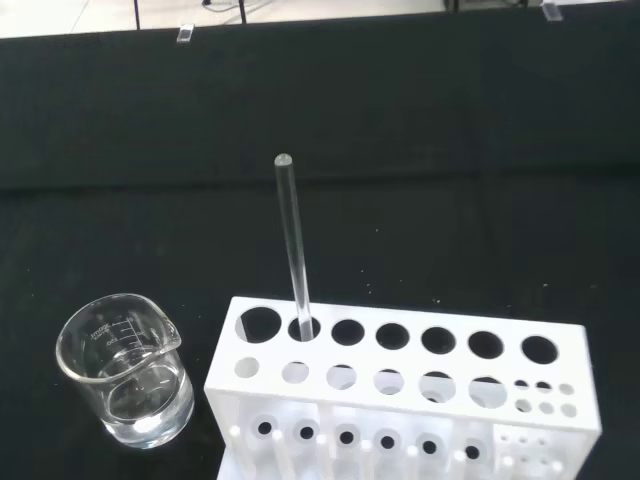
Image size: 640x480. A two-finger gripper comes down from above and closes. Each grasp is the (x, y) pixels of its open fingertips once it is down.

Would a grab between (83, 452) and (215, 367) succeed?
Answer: No

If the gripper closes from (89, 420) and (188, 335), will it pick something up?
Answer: Yes

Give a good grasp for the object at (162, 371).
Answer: [[59, 397], [187, 325]]

